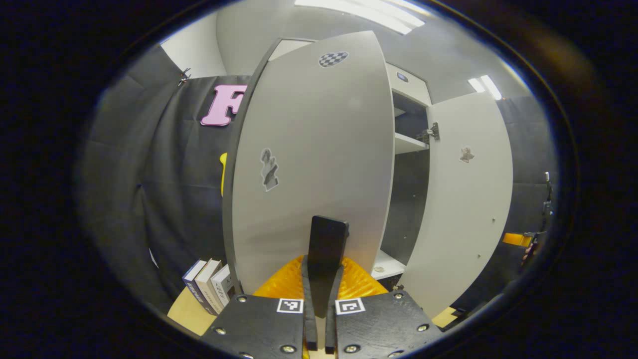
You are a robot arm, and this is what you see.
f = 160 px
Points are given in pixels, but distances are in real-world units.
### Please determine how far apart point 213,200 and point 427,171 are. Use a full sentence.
Taking depth into account, point 213,200 and point 427,171 are 75.5 cm apart.

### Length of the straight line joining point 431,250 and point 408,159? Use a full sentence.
The distance of point 431,250 from point 408,159 is about 28.0 cm.

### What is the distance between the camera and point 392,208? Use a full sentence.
The range from the camera to point 392,208 is 45.3 cm.

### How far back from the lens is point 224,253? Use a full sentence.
From the look of it, point 224,253 is 56.5 cm from the camera.

